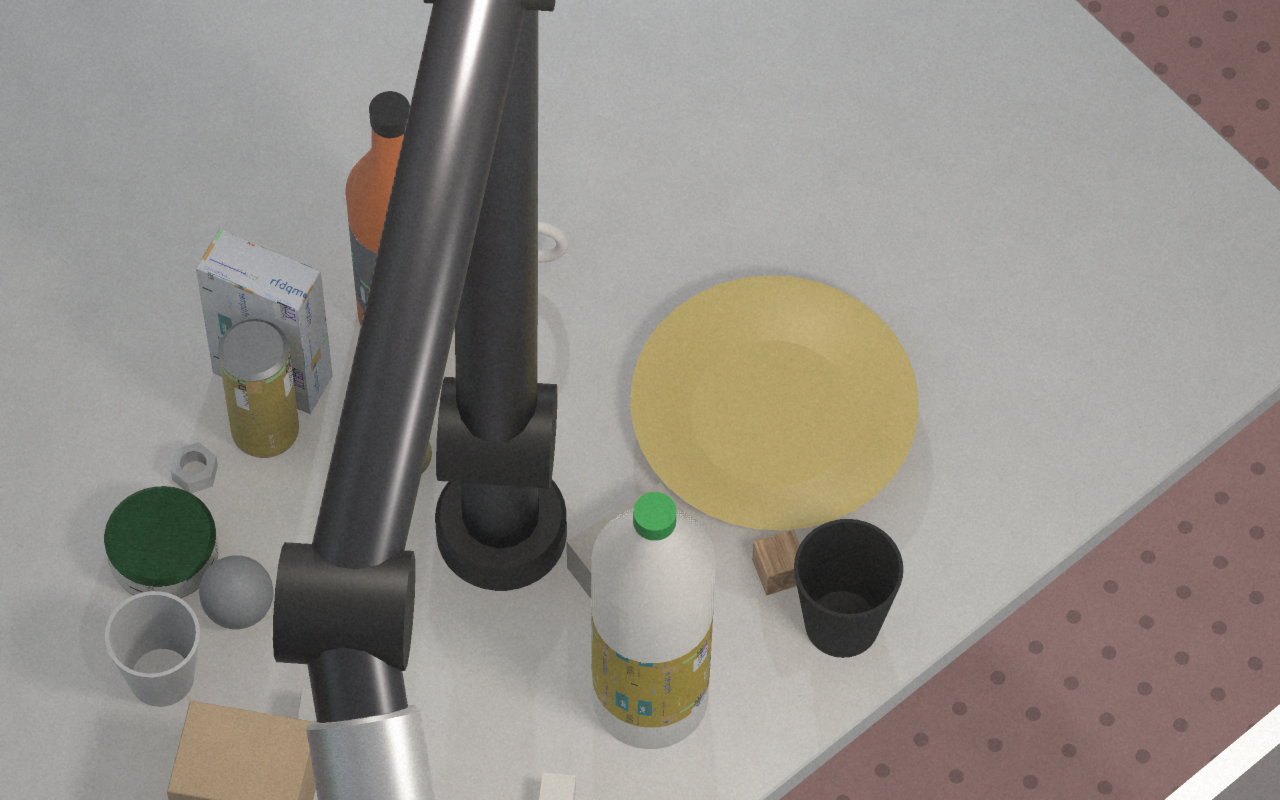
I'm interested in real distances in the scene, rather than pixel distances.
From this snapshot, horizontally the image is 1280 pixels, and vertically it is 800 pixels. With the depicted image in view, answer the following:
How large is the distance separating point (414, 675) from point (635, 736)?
17.8cm

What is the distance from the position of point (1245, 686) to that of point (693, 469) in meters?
0.941

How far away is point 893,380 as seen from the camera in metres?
3.390

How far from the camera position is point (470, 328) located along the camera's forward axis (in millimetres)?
3059

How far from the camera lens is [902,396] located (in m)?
3.381

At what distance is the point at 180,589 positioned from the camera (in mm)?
3298

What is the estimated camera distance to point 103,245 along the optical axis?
3.460 metres

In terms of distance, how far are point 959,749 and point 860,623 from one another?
87.7 centimetres

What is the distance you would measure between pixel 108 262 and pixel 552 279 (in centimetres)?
35.3

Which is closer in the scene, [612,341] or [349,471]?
[349,471]

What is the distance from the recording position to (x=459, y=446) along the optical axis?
3159mm

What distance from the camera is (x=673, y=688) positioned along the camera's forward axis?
3.170 meters

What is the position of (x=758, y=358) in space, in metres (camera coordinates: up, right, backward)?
(0.033, 0.093, -3.413)

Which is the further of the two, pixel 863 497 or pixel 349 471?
pixel 863 497

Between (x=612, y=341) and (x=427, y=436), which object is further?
(x=612, y=341)

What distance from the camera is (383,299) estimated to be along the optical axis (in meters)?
2.759

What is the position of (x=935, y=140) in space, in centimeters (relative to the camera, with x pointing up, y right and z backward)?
(20.9, 23.8, -351.3)

